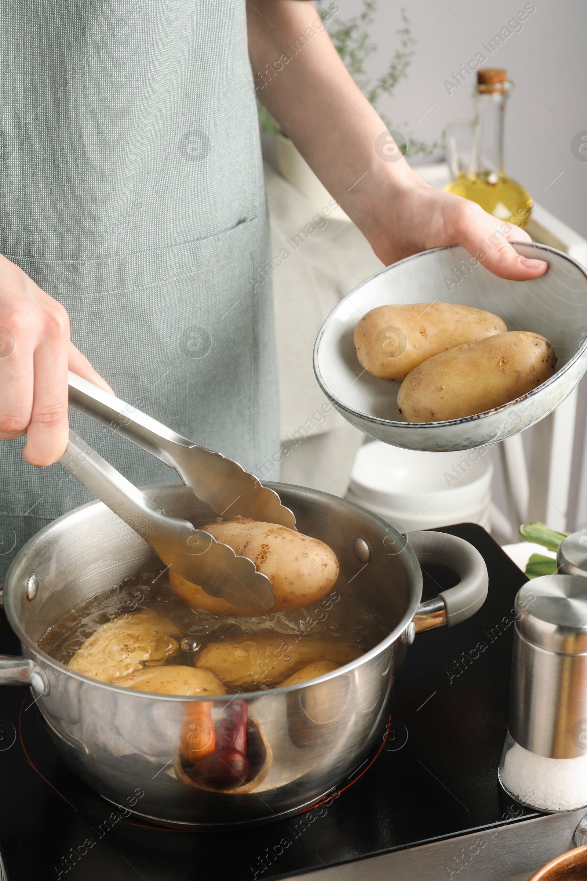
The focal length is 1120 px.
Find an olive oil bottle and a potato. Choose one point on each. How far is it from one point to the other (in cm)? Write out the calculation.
Olive oil bottle: at (490, 156), depth ≈ 116.8 cm
Potato: at (269, 558), depth ≈ 63.7 cm
Gap across the image ≈ 42.3 cm
Depth gap = 116.8 - 63.7 = 53.1 cm
Total distance = √(gap across the image² + depth gap²) = √(42.3² + 53.1²) = 67.9 cm
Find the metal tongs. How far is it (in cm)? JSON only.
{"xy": [193, 474], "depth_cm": 66.7}
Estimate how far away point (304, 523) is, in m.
0.677
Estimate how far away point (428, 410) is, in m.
0.682
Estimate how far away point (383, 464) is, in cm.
144.3
